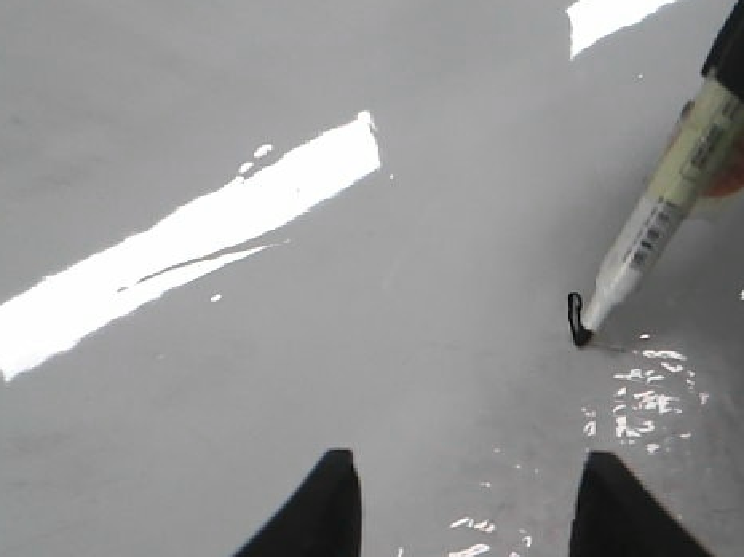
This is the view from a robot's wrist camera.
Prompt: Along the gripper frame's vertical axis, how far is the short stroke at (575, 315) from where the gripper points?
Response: 3 cm down

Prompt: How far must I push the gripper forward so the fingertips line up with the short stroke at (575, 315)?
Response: Approx. 15 cm

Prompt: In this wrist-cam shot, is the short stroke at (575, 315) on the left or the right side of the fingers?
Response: Right

